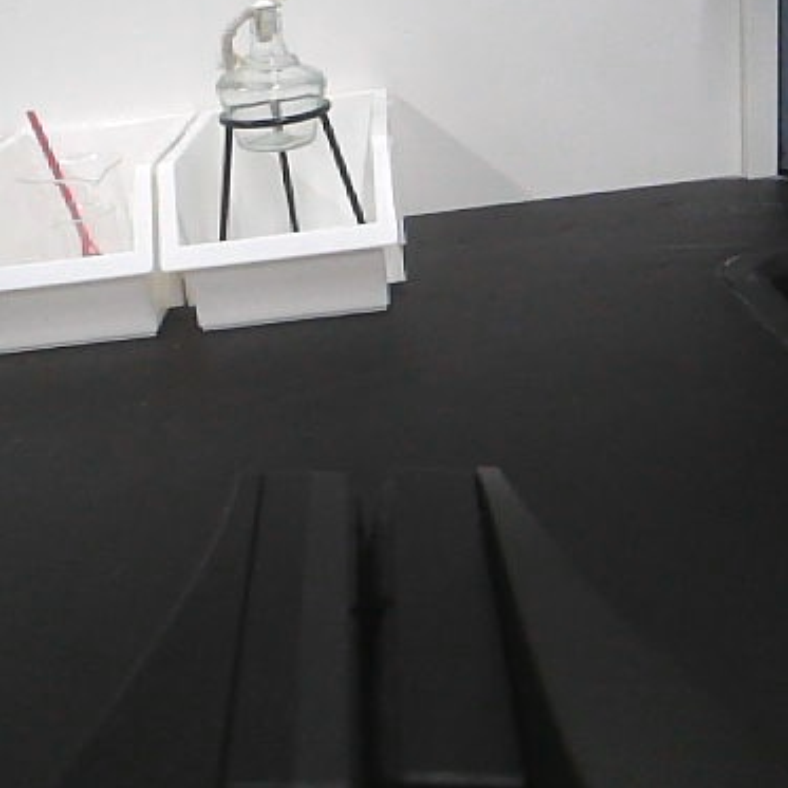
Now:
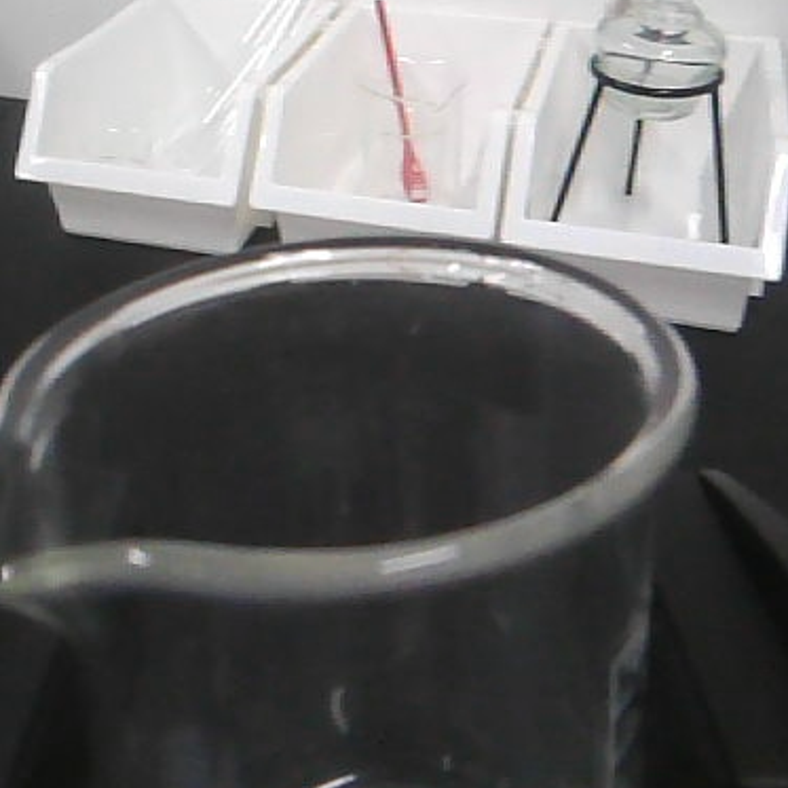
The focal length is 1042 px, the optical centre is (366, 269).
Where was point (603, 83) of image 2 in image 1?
[231, 127]
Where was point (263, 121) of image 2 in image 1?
out of view
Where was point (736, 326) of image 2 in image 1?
[384, 304]
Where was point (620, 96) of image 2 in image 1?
[247, 134]
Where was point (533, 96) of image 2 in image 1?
[173, 151]
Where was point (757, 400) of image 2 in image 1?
[408, 348]
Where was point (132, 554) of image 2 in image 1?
out of view
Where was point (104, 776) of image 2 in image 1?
on the gripper
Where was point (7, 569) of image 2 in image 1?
on the gripper
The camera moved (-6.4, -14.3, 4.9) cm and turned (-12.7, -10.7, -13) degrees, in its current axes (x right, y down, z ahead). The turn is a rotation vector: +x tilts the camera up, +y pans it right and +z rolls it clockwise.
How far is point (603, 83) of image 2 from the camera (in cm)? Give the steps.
In image 1: (231, 127)
Lens distortion: small
With the camera's turn undone = (231, 127) rotated by (12.7, 10.7, 13) degrees = (488, -124)
Shift in y = -124 − 83 = -207 px
Pixels from centre = -124 − 269 = -393 px
Depth = (focal length × move down − pixels from centre × move ahead) / shift = (1042 × (-14.3) − (-393) × 4.9) / (-207) = (-14900.6 − (-1925.7)) / (-207) = -12974.9 / (-207) = 62.7 cm
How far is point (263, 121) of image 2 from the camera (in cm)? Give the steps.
In image 1: out of view, so can't triangulate
Depth ≈ 65.2 cm
